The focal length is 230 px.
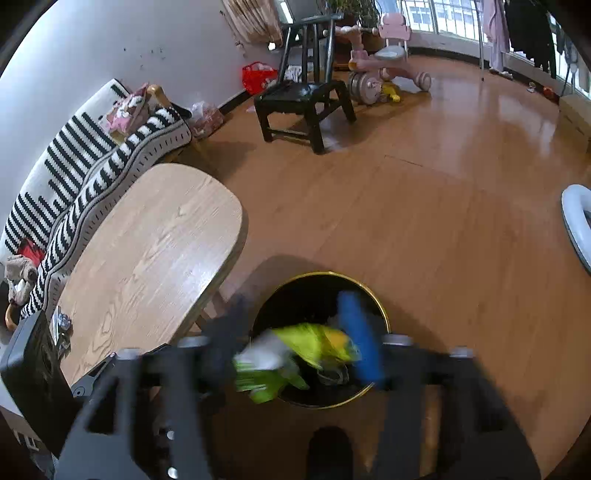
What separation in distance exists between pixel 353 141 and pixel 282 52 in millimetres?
1796

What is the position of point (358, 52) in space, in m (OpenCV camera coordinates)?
(0.346, -1.050, 0.897)

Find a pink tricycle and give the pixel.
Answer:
[384, 70]

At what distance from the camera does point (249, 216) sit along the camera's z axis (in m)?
0.921

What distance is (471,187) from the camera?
2.163 ft

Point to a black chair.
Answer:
[303, 103]

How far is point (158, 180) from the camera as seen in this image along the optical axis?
445 mm

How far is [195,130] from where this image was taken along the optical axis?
58.12 inches

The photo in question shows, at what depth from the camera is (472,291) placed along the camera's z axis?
0.493 metres

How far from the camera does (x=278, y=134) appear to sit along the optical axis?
1.224 m

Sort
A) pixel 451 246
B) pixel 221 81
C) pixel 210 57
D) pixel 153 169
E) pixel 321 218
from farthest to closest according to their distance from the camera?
pixel 221 81, pixel 210 57, pixel 321 218, pixel 451 246, pixel 153 169

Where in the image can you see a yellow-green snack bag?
(318, 345)

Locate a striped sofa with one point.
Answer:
(74,174)

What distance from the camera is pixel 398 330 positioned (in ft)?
1.710

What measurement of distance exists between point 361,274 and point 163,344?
0.556 meters

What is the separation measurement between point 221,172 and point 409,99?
4.100ft

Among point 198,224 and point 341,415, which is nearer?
point 198,224

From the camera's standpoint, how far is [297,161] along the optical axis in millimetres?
1022

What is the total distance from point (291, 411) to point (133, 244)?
0.559 metres

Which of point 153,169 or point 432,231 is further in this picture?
point 432,231

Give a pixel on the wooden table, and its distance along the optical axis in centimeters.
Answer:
[155,251], 30.1 centimeters

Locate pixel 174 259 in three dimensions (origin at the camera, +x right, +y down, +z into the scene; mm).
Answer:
(-164, 24, 275)

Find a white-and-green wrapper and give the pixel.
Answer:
(262, 373)
